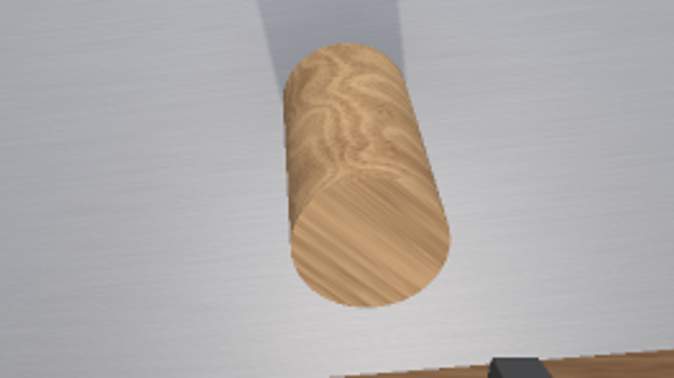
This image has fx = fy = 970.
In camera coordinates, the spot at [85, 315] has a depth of 0.36 m.
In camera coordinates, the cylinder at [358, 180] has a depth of 0.24 m.
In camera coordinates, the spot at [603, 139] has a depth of 0.33 m.
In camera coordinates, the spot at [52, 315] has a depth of 0.35 m.
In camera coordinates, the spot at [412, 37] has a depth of 0.31 m.
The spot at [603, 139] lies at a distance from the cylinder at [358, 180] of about 0.12 m.
